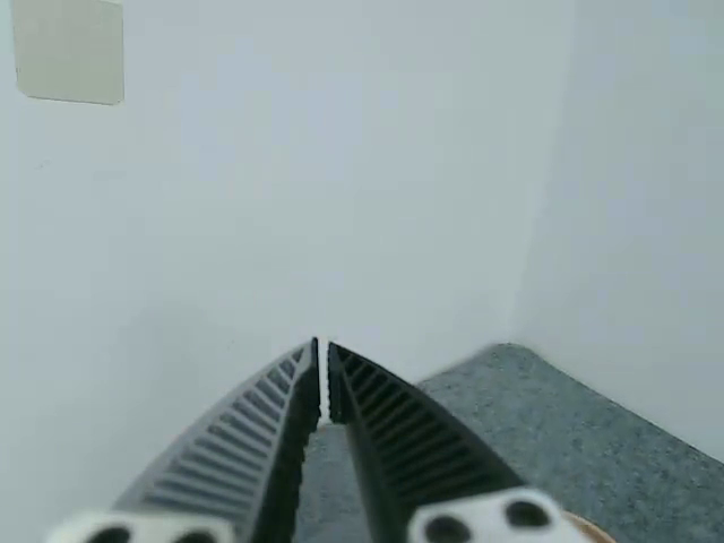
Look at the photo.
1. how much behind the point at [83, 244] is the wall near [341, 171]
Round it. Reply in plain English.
The extra depth of the wall near [341, 171] over the point at [83, 244] is 11 centimeters.
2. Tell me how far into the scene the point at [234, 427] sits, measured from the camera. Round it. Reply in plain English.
The point at [234, 427] lies at roughly 10 centimeters from the camera.
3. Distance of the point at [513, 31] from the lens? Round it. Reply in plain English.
The point at [513, 31] has a depth from the camera of 53 centimeters.
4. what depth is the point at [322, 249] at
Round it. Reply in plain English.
The camera sees the point at [322, 249] at a depth of 47 centimeters.
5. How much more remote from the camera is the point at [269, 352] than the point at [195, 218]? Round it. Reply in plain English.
The point at [269, 352] is farther from the camera than the point at [195, 218] by 9 centimeters.
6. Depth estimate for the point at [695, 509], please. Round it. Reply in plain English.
The range from the camera to the point at [695, 509] is 51 centimeters.
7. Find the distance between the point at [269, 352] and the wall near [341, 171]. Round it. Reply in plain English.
The distance of the point at [269, 352] from the wall near [341, 171] is about 18 centimeters.
